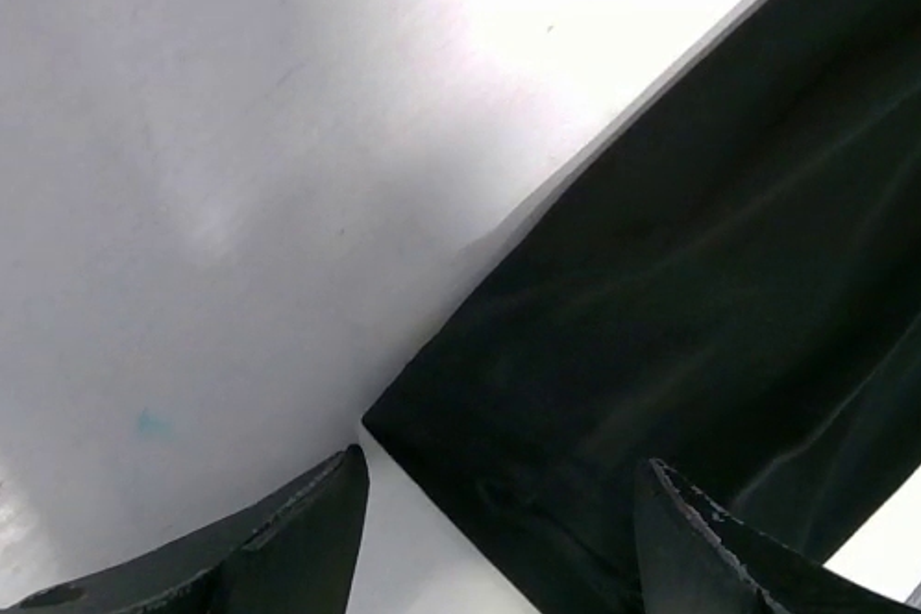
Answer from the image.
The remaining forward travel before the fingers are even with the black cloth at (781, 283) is 0.07 metres.
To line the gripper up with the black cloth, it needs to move 0.08 metres right.
